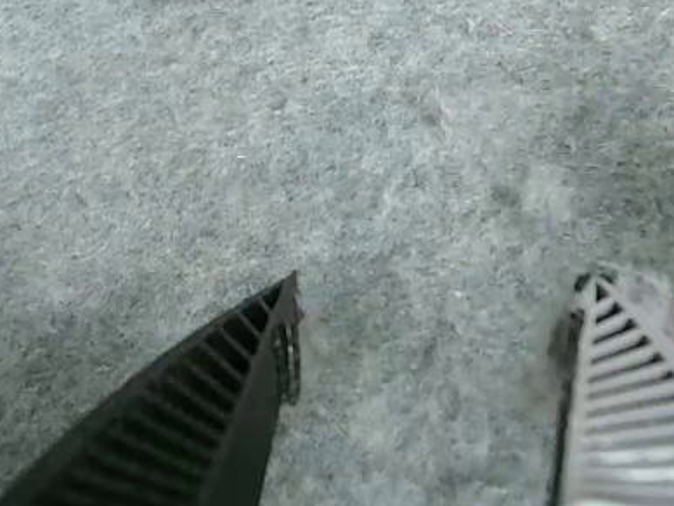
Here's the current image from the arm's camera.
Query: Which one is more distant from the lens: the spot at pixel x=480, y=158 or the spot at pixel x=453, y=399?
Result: The spot at pixel x=480, y=158.
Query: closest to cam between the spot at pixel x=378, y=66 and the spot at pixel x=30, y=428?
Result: The spot at pixel x=30, y=428.
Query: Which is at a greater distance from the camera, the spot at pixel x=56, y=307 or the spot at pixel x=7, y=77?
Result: The spot at pixel x=7, y=77.
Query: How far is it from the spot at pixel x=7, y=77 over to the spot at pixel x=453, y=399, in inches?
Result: 7.2 inches.
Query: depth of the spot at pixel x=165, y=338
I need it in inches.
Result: 8.2 inches.
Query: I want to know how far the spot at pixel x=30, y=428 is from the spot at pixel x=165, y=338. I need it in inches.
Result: 1.6 inches.
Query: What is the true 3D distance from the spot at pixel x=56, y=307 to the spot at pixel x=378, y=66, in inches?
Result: 4.8 inches.
